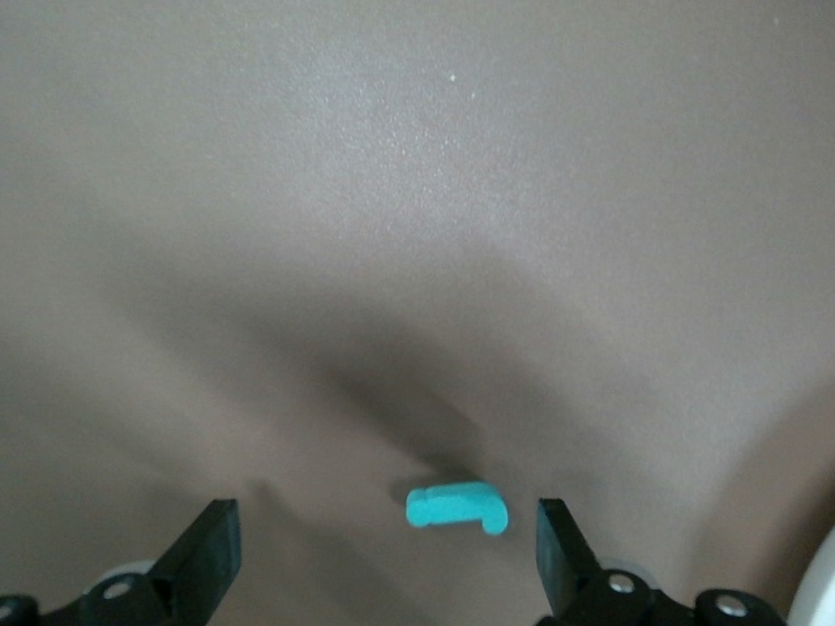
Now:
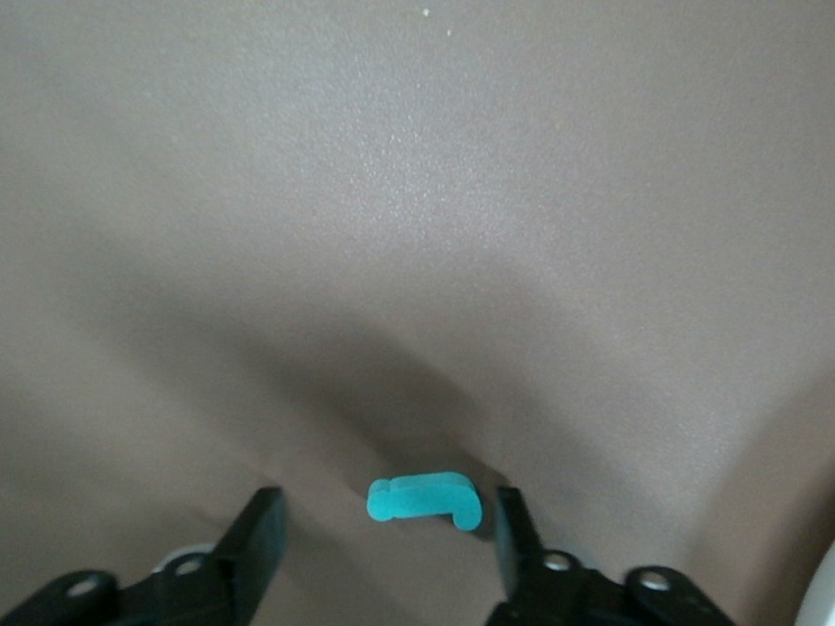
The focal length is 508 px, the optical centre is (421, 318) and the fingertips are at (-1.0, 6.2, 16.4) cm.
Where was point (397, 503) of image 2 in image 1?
[433, 511]
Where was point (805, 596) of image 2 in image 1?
[803, 580]
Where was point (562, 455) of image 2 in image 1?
[573, 446]
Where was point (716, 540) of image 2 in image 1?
[724, 530]
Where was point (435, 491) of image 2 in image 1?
[466, 498]
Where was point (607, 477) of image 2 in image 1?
[617, 469]
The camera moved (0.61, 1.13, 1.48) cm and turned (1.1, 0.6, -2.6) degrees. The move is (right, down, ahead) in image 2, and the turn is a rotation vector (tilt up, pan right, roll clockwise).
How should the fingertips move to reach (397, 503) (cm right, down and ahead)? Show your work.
In image 1: (433, 511)
Lens distortion: small
Without the rotation = (433, 511) rotated by (-1.1, -0.6, 2.6) degrees = (419, 522)
Disparity in x = 419 - 397 = 22 px
Pixels from centre = 419 - 421 = -2 px
Depth = (focal length × move right - pixels from centre × move ahead) / disparity = (508 × 0.61 - (-2) × 1.48) / 22 = (309.88 - (-2.96)) / 22 = 312.84 / 22 = 14.2 cm
Right of the camera = (x - centre x) × depth / focal length = (397 - 421) × 14.2 / 508 = -0.7 cm
Down from the camera = (y - centre y) × depth / focal length = (503 - 318) × 14.2 / 508 = 5.2 cm
From the fingertips = (right, down, depth) - fingertips = (-0.7, 5.2, 14.2) - (-1.0, 6.2, 16.4) = (0.3, -1.0, -2.2) cm
Between the fingers? maybe
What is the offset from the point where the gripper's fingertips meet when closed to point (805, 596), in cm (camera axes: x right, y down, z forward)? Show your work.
In image 1: (803, 580)
Lens distortion: small, but there's too little parallax to triangulate reliably
Estimated depth ≈ 15.0 cm
Right of the camera = (x - centre x) × depth / focal length = (805 - 421) × 15.0 / 508 = 11.3 cm
Down from the camera = (y - centre y) × depth / focal length = (596 - 318) × 15.0 / 508 = 8.2 cm
From the fingertips = (right, down, depth) - fingertips = (11.3, 8.2, 15.0) - (-1.0, 6.2, 16.4) = (12.3, 2.0, -1.4) cm
Between the fingers? no
